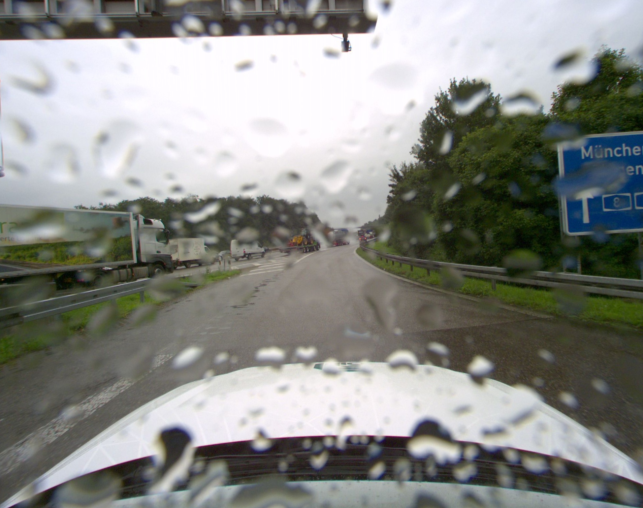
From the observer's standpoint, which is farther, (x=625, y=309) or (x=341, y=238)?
(x=341, y=238)

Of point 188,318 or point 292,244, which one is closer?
point 188,318

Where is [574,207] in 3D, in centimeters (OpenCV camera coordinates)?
(582, -105, 702)

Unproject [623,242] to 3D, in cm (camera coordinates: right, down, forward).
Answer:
(1009, -39, 1019)

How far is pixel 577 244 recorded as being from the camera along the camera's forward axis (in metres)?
11.0

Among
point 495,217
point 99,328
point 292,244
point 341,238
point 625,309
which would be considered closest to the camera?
point 625,309

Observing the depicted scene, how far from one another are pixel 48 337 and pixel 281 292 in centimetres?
565

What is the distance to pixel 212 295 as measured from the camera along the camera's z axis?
10876 mm

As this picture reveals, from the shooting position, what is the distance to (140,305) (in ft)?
29.2

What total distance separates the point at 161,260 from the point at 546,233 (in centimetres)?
2021

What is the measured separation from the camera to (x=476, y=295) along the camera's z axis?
8.28 m

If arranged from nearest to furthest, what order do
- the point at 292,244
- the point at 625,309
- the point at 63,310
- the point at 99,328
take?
the point at 625,309 < the point at 63,310 < the point at 99,328 < the point at 292,244

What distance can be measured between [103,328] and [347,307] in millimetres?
5171

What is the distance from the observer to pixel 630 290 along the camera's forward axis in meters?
4.88

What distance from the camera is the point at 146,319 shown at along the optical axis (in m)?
7.36

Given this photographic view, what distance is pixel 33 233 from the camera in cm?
1394

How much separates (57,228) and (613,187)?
20.0m

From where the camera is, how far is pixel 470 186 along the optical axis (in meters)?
13.1

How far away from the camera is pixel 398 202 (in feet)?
120

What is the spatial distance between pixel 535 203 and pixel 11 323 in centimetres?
1505

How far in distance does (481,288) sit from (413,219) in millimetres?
21451

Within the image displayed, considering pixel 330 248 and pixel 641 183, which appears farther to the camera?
pixel 330 248

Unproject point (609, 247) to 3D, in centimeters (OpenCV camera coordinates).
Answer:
(970, -20, 1029)
